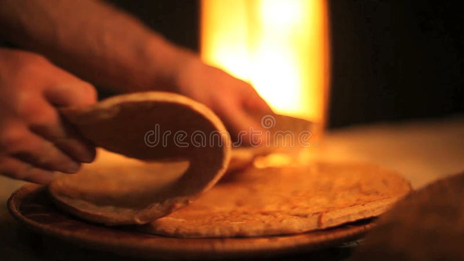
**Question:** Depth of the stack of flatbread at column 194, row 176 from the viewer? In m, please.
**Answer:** 0.55 metres.

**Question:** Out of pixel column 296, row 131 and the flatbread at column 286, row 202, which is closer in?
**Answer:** The flatbread at column 286, row 202.

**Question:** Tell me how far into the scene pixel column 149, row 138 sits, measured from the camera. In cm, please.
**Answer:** 58 centimetres.

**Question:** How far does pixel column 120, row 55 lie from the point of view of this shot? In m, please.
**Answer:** 0.64 metres.

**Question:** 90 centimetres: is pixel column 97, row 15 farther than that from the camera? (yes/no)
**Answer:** No.

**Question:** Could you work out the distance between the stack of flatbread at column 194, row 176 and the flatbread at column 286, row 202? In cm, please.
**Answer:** 8 centimetres.

